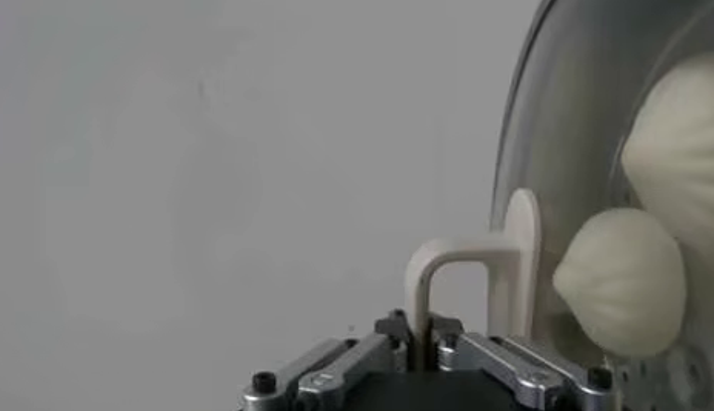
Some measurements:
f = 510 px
Which one's further back, the surface at [296, 262] or the surface at [608, 234]?
surface at [296, 262]

Pick the nearer of the surface at [186, 193] and the surface at [676, 262].
surface at [676, 262]

Range to the surface at [134, 177] in inches? Digits only.
19.1

